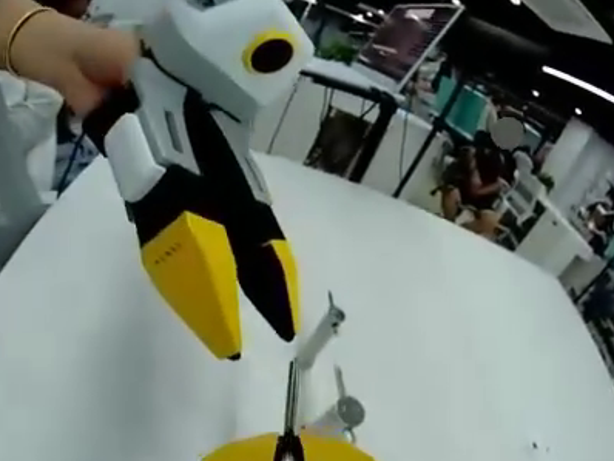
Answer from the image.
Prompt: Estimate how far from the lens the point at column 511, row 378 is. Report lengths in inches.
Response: 13.3 inches

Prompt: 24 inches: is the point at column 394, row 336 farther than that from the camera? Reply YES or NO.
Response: NO

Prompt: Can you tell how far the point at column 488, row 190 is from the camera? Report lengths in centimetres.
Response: 211.7 centimetres

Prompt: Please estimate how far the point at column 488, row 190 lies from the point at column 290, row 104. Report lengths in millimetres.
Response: 1485 millimetres

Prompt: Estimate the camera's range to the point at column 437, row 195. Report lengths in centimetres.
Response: 235.2 centimetres

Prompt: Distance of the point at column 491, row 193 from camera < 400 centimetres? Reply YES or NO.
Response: YES

